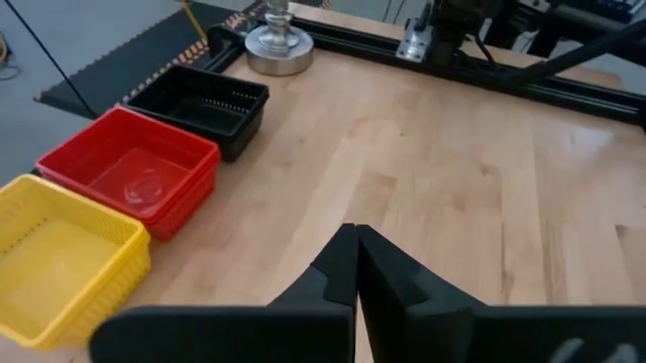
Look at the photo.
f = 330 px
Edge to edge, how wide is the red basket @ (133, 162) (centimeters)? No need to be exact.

approximately 15 centimetres

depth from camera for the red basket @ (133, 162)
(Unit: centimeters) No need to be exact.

approximately 42 centimetres

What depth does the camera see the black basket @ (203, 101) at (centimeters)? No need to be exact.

approximately 49 centimetres

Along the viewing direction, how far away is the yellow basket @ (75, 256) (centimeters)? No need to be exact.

approximately 33 centimetres

